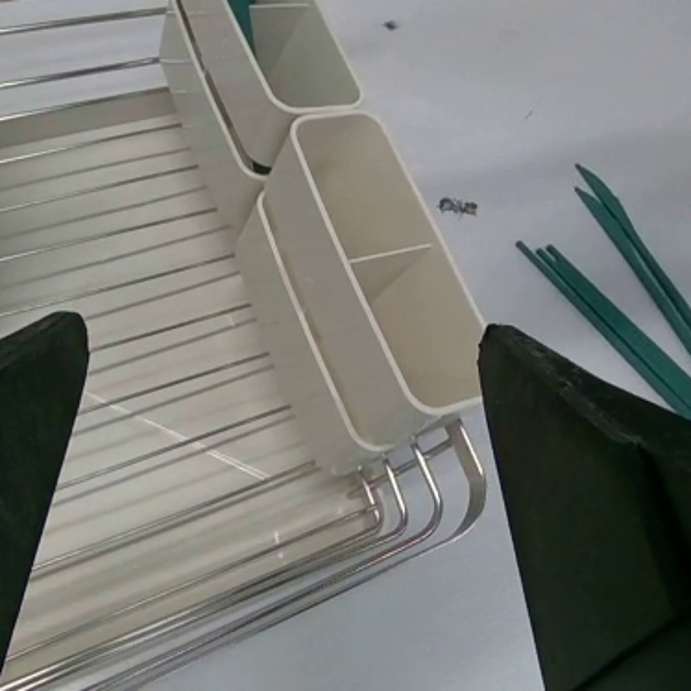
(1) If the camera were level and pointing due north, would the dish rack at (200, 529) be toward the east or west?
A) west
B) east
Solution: A) west
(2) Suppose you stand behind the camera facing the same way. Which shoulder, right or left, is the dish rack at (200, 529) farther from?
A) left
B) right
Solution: B) right
